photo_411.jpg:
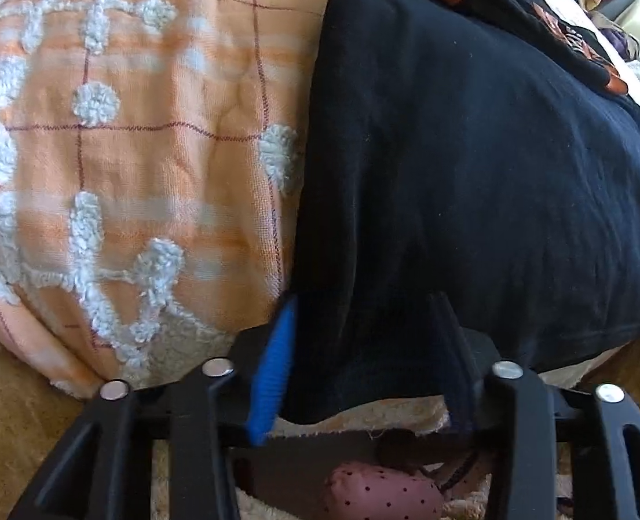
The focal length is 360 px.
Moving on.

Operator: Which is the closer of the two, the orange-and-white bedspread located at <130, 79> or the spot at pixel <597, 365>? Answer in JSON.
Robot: {"answer": "orange-and-white bedspread located at <130, 79>"}
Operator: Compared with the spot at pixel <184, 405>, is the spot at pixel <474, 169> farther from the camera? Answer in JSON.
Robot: {"answer": true}
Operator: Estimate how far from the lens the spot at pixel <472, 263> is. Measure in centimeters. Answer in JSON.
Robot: {"answer_cm": 12.9}
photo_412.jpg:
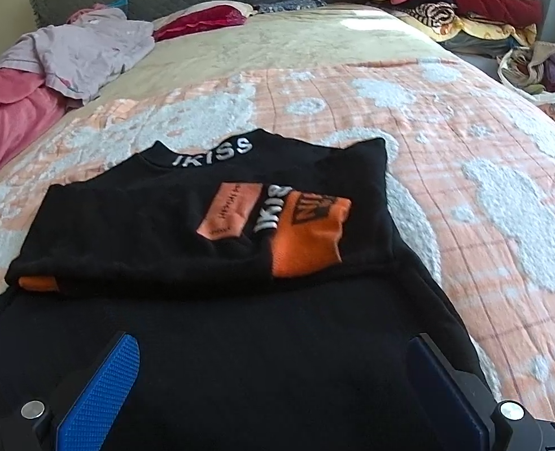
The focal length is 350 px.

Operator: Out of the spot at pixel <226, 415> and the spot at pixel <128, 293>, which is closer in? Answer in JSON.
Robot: {"answer": "spot at pixel <226, 415>"}
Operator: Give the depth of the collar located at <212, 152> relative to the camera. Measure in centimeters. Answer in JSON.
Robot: {"answer_cm": 38.4}
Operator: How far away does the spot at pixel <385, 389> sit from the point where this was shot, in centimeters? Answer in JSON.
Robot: {"answer_cm": 16.5}
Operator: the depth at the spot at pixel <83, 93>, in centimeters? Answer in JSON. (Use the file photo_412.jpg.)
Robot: {"answer_cm": 78.1}
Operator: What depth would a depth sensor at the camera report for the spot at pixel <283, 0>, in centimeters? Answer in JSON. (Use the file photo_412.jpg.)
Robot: {"answer_cm": 168.5}
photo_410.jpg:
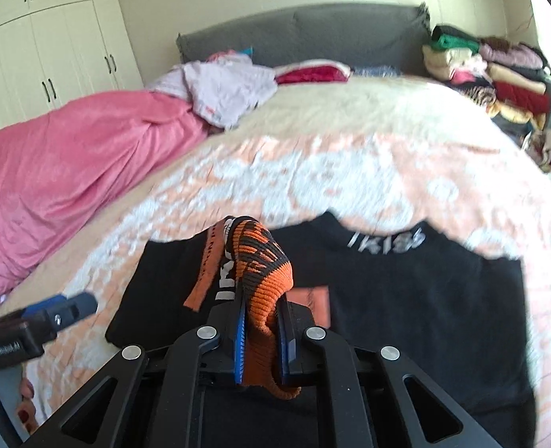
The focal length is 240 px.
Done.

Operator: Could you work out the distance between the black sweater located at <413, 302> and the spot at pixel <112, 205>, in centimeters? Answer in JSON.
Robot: {"answer_cm": 63.4}
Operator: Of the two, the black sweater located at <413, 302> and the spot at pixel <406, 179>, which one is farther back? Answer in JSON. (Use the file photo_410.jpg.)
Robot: {"answer": "spot at pixel <406, 179>"}
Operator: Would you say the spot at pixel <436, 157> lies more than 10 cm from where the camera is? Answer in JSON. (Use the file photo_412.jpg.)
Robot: {"answer": true}
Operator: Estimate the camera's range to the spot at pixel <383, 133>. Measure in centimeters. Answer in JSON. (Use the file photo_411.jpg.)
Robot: {"answer_cm": 11.9}
